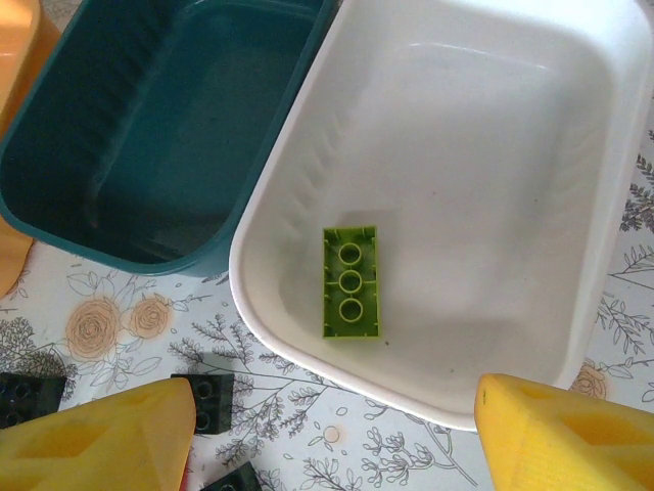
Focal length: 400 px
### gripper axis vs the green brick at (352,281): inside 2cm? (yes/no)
no

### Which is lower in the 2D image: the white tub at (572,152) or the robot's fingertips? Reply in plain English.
The robot's fingertips are lower in the 2D image.

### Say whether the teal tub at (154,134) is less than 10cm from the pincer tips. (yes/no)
no

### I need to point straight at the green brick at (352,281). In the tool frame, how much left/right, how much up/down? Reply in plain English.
It's 1cm right and 4cm down in the gripper's frame.

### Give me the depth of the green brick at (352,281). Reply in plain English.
The green brick at (352,281) sits about 23cm away.

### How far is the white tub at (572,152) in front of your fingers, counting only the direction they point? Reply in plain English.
Looks like 17cm.

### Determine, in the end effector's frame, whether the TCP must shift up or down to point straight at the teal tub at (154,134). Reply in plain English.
For pointing at the teal tub at (154,134), the required vertical shift in the gripper frame is up.

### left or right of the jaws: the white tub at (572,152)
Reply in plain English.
Right, no doubt.

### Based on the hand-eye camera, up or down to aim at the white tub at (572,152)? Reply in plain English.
In the picture, up.

